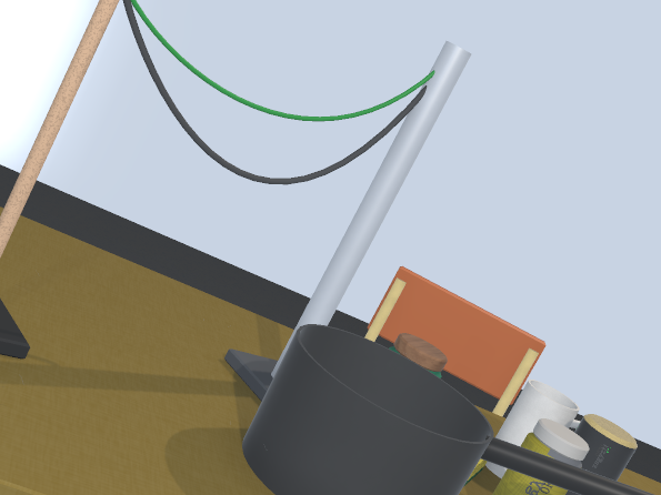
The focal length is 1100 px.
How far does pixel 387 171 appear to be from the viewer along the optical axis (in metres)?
1.112

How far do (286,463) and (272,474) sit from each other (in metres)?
0.017

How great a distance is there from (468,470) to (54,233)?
2.026 ft

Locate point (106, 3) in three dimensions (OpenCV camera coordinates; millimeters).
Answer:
(-181, -196, 890)

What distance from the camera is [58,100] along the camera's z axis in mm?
906

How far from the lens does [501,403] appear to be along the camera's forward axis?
2.792 metres

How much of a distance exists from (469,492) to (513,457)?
8.96 inches

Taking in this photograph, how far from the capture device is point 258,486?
0.925 metres

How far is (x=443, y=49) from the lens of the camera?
3.592ft

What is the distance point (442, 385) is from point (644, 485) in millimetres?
635

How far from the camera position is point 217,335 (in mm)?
1252

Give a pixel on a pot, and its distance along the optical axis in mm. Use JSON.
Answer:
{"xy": [384, 455], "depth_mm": 896}

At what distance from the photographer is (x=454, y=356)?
2.800 metres

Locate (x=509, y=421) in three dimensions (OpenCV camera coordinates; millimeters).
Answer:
(209, 203, 1278)

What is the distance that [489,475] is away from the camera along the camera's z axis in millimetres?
1257
